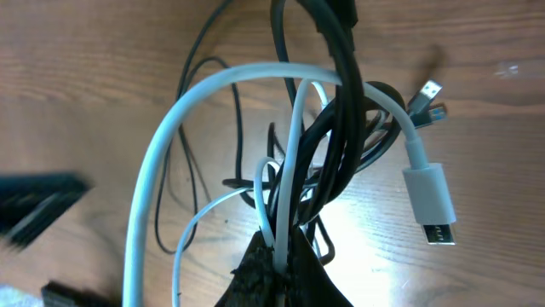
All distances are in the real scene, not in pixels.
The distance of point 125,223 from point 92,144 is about 139 mm.
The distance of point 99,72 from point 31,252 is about 459 mm.
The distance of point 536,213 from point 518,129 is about 83 mm.
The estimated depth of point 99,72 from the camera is 403 mm.
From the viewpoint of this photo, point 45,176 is 148 mm away.
